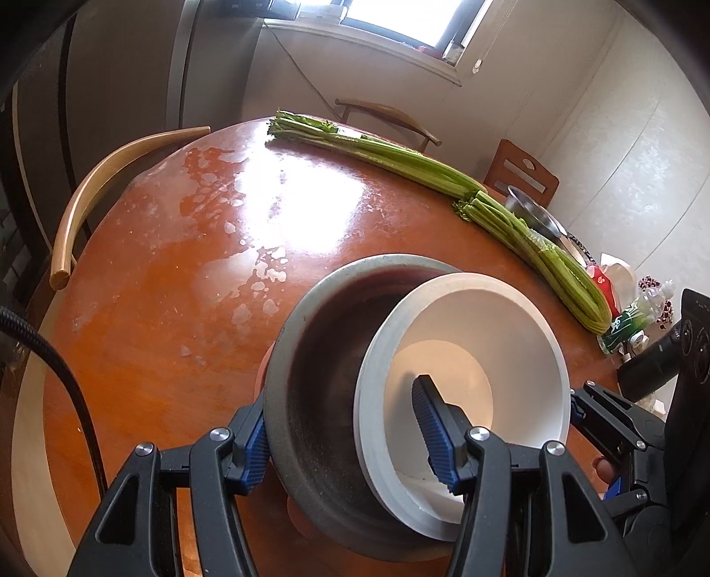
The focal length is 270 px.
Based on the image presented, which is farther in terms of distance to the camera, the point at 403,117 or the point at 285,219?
the point at 403,117

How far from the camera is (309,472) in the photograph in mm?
83

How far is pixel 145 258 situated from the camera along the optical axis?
0.606ft

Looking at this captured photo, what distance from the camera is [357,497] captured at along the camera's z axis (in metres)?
0.091

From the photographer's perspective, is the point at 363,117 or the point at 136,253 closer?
the point at 136,253

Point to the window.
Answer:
(399, 22)

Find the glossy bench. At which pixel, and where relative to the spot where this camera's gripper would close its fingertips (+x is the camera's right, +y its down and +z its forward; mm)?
(292, 199), offset (-69, -162, 162)

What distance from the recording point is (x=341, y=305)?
0.116m

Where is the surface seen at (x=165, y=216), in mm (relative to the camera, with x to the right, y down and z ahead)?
(-190, -95, 217)

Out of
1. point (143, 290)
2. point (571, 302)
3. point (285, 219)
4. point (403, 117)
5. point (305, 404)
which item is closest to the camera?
point (305, 404)

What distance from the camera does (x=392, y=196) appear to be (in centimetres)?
37.6

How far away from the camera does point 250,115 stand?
0.949 metres

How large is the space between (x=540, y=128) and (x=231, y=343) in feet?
5.482

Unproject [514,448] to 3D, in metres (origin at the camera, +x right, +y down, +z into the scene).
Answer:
(0.054, 0.046, 0.070)

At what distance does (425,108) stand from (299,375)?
1331 mm

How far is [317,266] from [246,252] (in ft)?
0.221

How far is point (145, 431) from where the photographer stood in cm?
12.1

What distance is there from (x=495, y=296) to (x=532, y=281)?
388 mm

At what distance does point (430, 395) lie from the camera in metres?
0.101
